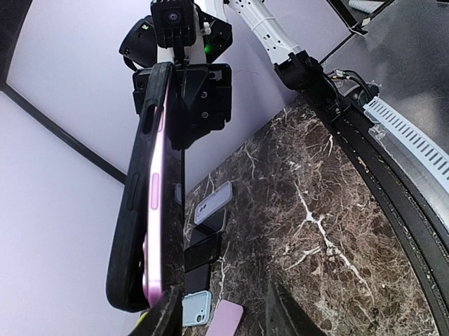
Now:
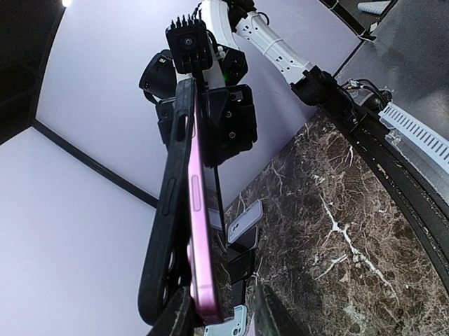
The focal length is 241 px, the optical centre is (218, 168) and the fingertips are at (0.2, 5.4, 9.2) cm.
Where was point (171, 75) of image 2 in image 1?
[153, 44]
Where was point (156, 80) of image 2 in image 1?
[137, 47]
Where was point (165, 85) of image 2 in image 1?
[147, 53]
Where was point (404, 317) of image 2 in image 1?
[379, 317]
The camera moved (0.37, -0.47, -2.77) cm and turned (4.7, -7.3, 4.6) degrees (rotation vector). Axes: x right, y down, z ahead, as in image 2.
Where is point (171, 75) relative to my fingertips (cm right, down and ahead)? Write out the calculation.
Same point in image 1: (153, 44)
Lens distortion: too large to triangulate
Depth by eye ≈ 28.7 cm
Right of the camera ≈ -6.0 cm
Down from the camera ≈ -11.8 cm
Offset = (right, down, depth) - fingertips = (-6.0, -11.8, 28.7) - (0.2, 5.4, 9.2) = (-6.2, -17.2, 19.5) cm
Is that point where the fingertips would close? no
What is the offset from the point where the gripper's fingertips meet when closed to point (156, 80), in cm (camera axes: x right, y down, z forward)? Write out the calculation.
Same point in image 1: (137, 47)
Lens distortion: too large to triangulate
Depth by eye ≈ 28.8 cm
Right of the camera ≈ -8.0 cm
Down from the camera ≈ -11.3 cm
Offset = (right, down, depth) - fingertips = (-8.0, -11.3, 28.8) - (0.2, 5.4, 9.2) = (-8.2, -16.7, 19.6) cm
Is that point where the fingertips would close? no
